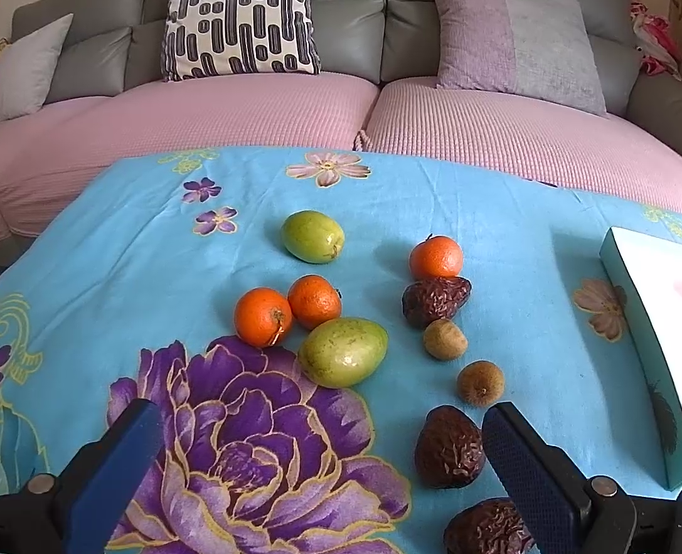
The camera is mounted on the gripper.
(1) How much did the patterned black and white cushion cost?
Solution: Can't tell from the photo
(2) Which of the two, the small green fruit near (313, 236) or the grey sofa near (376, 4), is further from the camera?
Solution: the grey sofa
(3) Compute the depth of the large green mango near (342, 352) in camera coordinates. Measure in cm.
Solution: 19.2 cm
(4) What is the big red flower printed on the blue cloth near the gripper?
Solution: That big flower is purple, not red
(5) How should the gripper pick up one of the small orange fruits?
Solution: Gently, so it isn't squashed
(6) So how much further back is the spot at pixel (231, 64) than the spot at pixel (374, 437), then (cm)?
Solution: 56.4 cm
